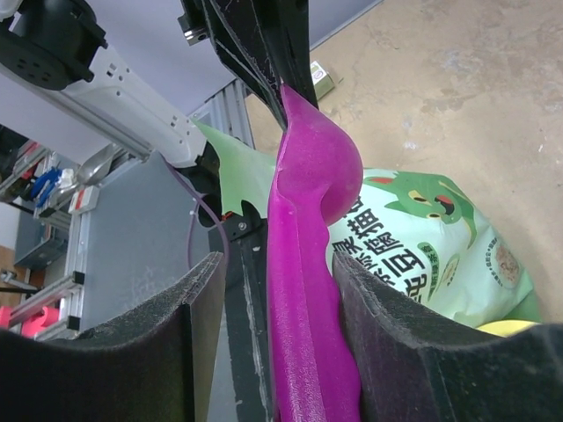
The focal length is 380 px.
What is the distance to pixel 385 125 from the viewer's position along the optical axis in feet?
1.942

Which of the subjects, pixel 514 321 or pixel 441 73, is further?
pixel 441 73

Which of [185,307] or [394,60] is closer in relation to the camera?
[185,307]

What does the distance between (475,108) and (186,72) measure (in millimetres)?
584

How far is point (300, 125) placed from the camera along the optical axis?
0.604 feet

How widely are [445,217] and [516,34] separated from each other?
0.360m

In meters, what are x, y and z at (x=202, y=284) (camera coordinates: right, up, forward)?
(-0.022, -0.020, 0.105)

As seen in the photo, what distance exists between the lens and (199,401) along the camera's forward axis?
0.098 meters

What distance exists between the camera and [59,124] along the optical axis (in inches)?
39.08

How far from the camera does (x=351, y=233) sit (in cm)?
35.7

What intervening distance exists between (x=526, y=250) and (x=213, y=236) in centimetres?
48.3

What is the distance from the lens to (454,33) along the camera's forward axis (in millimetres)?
589

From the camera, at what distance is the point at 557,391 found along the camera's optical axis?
3.2 cm

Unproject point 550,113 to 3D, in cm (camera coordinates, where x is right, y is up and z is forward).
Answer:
(32.8, 11.8, 46.2)

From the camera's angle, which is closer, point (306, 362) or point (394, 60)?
point (306, 362)

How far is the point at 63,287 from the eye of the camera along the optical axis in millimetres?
864

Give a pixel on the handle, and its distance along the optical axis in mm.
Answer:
(308, 291), 120 mm

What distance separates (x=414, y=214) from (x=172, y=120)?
0.349 m
